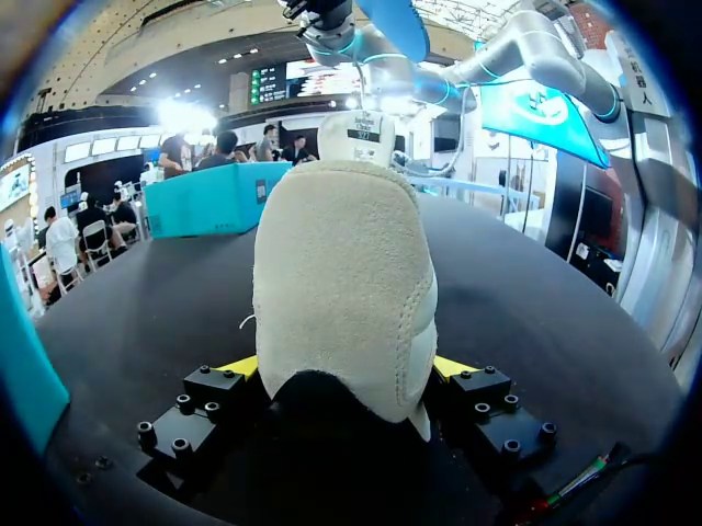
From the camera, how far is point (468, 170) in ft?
13.75

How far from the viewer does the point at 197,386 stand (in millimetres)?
63

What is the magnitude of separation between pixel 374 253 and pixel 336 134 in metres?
0.16

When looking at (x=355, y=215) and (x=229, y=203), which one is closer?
(x=355, y=215)

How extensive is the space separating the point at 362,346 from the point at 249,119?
23.369ft

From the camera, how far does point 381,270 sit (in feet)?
0.20

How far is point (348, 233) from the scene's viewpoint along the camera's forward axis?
0.06m

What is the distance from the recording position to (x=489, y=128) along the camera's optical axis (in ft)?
3.27

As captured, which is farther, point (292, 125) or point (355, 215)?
point (292, 125)

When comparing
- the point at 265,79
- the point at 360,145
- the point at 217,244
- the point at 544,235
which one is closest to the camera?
the point at 360,145

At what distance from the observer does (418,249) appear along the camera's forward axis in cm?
6.4

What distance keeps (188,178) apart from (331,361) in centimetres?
49.3

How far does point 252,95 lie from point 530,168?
21.860ft

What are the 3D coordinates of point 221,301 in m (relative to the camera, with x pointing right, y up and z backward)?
(-0.130, -0.034, -0.209)

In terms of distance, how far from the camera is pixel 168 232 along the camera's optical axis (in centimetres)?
42.5

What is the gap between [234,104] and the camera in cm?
476.7

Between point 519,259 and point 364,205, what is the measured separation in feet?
1.25

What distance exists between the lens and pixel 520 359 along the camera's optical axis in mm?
133

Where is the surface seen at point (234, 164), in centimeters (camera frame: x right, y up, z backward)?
(-21.2, 19.2, -36.1)

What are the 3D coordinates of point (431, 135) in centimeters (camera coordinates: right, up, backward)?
(200.6, 323.2, -470.7)

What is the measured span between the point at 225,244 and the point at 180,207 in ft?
0.59

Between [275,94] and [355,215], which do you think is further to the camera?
[275,94]

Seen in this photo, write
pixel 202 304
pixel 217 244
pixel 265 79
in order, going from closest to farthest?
1. pixel 202 304
2. pixel 217 244
3. pixel 265 79
